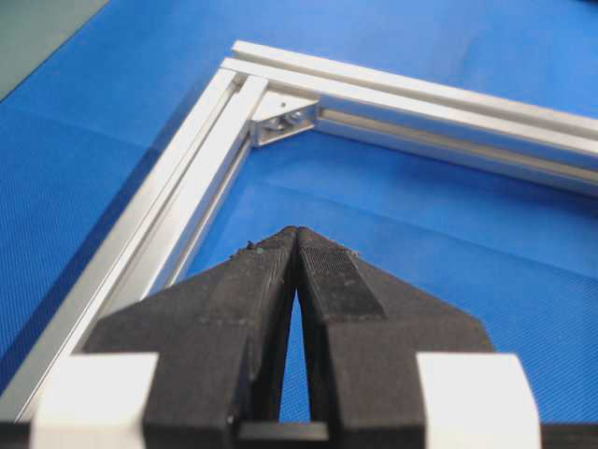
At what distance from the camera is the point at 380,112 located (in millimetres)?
282

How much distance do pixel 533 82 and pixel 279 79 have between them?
6.06 inches

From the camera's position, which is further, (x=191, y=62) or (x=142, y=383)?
(x=191, y=62)

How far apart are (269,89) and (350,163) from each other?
5.2 centimetres

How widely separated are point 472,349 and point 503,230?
210mm

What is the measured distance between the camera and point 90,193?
26.3 centimetres

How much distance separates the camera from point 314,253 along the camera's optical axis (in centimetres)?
11.3

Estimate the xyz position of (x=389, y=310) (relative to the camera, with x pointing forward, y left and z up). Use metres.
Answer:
(0.076, -0.013, -0.011)

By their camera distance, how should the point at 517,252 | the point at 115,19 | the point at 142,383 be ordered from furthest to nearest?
1. the point at 115,19
2. the point at 517,252
3. the point at 142,383

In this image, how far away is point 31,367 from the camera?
0.17 meters

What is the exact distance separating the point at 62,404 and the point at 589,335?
22.1cm

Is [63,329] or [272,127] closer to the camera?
[63,329]

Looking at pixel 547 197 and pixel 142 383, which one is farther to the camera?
pixel 547 197

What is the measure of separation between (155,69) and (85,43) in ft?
0.16

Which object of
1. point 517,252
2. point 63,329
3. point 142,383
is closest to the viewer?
point 142,383

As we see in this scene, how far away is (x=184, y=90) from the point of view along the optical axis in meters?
0.32

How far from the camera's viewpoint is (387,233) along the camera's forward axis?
0.26 m

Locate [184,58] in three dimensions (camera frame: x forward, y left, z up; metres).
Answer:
(0.335, 0.058, 0.091)

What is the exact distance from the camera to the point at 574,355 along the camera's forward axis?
22.3 centimetres

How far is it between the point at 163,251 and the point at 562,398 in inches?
5.94

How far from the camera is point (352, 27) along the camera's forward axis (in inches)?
14.38

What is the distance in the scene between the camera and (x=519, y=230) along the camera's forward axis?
26.3 cm

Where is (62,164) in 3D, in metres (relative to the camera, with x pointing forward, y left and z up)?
(0.274, 0.104, 0.026)
